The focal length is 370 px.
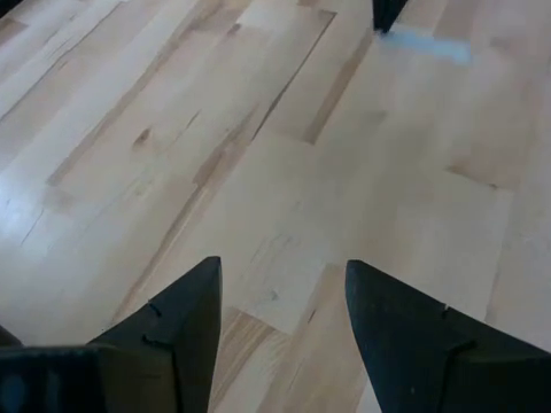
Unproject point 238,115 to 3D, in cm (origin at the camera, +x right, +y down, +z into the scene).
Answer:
(-3.0, -7.2, 29.4)

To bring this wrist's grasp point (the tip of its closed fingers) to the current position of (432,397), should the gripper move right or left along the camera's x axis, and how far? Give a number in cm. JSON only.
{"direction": "right", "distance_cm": 2.4}

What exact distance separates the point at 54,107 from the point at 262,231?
230 mm

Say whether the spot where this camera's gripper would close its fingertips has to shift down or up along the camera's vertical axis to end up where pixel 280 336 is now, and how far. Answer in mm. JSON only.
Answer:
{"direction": "down", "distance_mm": 52}

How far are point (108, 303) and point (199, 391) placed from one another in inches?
6.55

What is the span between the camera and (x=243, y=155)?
0.893ft

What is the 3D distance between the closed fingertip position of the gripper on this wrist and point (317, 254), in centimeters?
12.0

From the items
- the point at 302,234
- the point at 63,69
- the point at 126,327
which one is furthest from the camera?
the point at 63,69

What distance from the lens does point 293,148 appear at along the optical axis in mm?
272

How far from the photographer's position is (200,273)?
93mm

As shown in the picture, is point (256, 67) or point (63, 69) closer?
point (256, 67)

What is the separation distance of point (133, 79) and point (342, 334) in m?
0.28

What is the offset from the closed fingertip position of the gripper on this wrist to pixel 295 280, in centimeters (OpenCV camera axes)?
(0.8, 2.4, 11.0)

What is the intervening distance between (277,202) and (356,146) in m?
0.07

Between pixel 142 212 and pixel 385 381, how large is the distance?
209mm

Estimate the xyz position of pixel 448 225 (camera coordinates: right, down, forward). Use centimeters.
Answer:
(10.4, 1.1, 23.1)

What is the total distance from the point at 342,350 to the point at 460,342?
14.6cm

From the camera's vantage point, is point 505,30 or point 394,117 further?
point 505,30

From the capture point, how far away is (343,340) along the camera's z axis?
201 mm

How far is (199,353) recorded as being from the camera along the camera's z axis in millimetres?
78

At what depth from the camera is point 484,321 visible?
0.20m

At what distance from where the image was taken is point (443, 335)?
65 millimetres

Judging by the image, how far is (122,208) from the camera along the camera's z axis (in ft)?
0.84

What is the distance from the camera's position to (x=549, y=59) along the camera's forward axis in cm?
29.6

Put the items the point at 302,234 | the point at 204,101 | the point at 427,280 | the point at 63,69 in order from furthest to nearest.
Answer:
the point at 63,69 → the point at 204,101 → the point at 302,234 → the point at 427,280

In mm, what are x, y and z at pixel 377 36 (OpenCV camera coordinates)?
(88, -148, 329)

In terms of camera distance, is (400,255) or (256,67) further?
(256,67)
